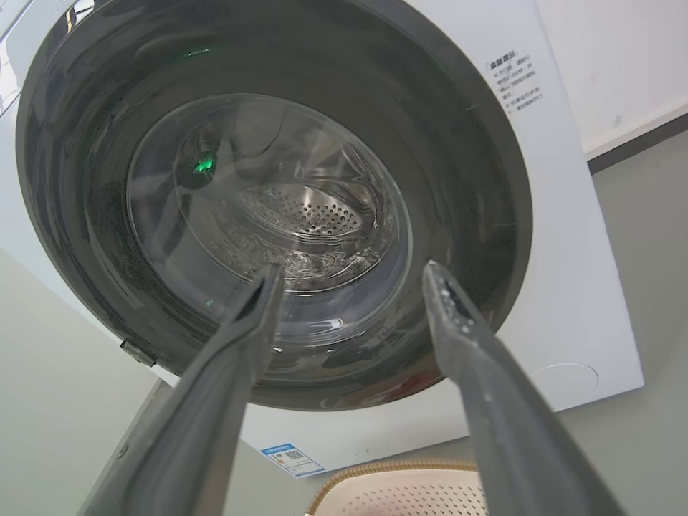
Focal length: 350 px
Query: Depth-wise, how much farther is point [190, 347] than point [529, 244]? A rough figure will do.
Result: 156 millimeters
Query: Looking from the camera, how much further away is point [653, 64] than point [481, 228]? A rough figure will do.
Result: 396 millimeters
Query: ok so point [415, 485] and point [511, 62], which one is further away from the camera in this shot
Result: point [415, 485]
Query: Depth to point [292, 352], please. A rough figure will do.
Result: 462 millimeters
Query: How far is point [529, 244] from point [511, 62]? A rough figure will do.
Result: 147 millimeters
